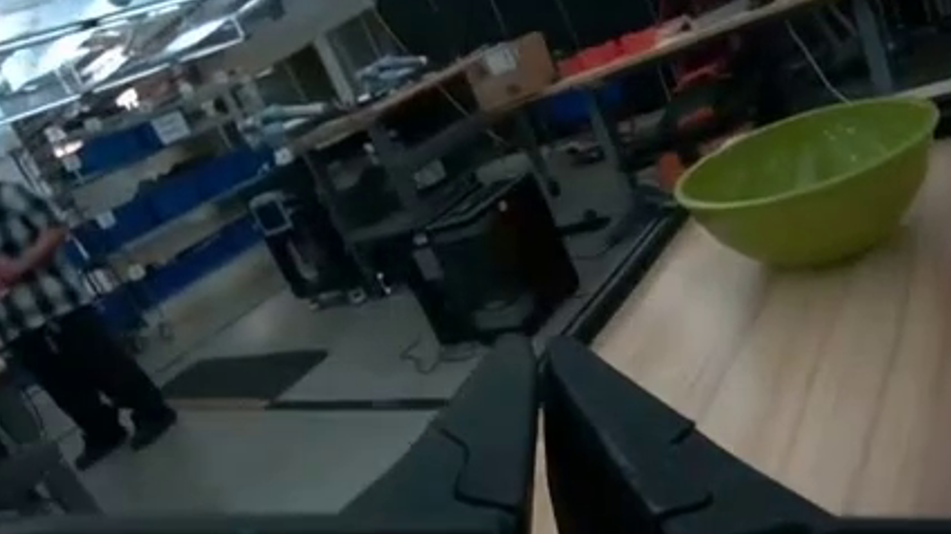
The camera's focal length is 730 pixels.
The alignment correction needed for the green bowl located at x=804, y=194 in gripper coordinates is 193 mm right and 73 mm down.
